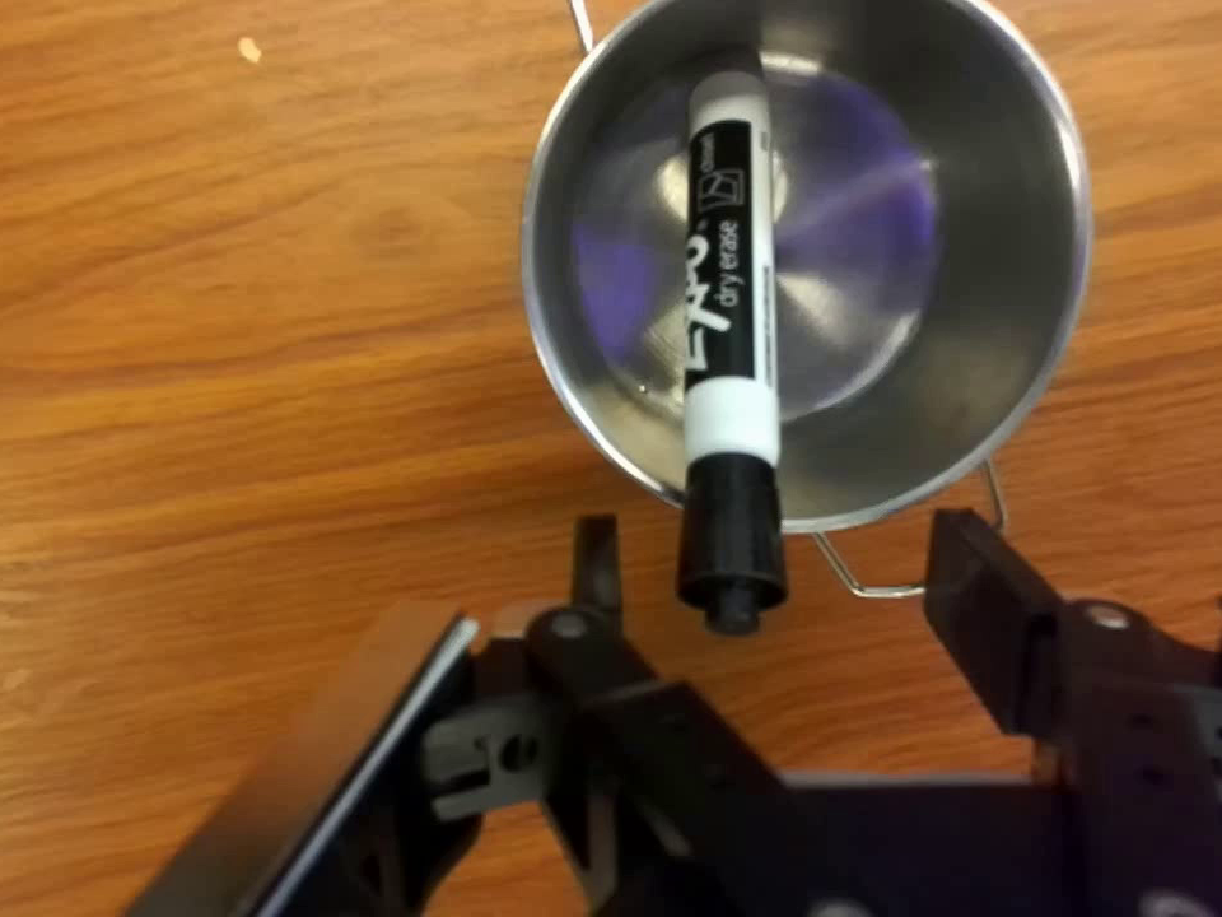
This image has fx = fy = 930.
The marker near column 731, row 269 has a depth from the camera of 16.8cm.
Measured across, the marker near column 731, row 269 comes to 1.6cm.
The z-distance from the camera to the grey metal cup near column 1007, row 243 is 17.6cm.
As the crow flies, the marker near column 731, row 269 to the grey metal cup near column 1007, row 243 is 5.4cm.
